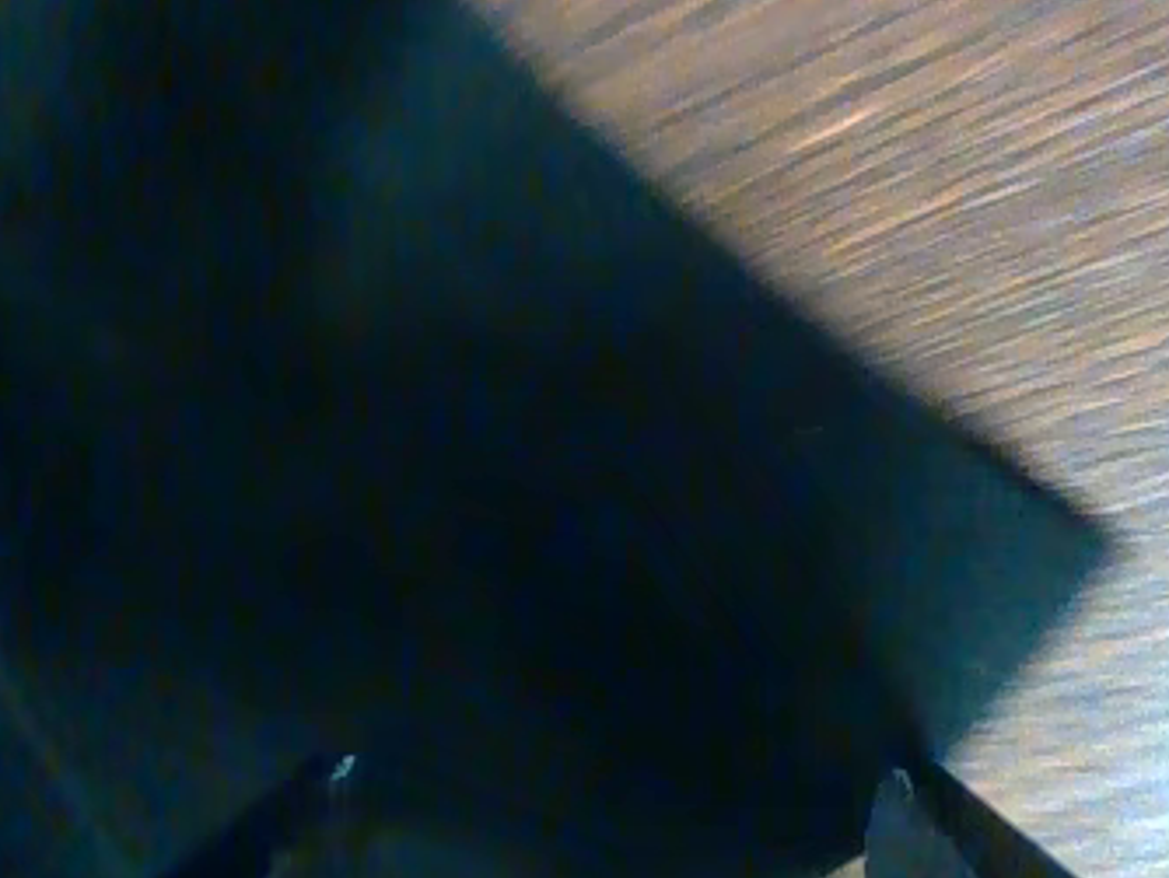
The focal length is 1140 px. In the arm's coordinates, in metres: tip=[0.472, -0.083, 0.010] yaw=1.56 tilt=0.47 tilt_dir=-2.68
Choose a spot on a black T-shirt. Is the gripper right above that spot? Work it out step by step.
Black T-shirt: at (162, 418)
Going straight down, the gripper lands at: (660, 742)
Error right in the image ≈ -0.058 m
Error up in the image ≈ 0.032 m
Image right, in the arm's axes = (cos(yaw), sin(yaw)) = (cos(1.56), sin(1.56)) = (0.011, 1.000)
Image up, in the arm's axes = (-sin(yaw), cos(yaw)) = (-1.000, 0.011)
Move = error right × image right + error up × image up = -0.058 × (0.011, 1.000) + 0.032 × (-1.000, 0.011) = (-0.033, -0.058) m
Goal = tip + move = (0.472, -0.083) + (-0.033, -0.058) = (0.439, -0.141) m
Length of the move = √((-0.033)² + (-0.058)²) = 0.067 m
Lined up (within 0.02 m)? 0.067 ≥ 0.02, so no
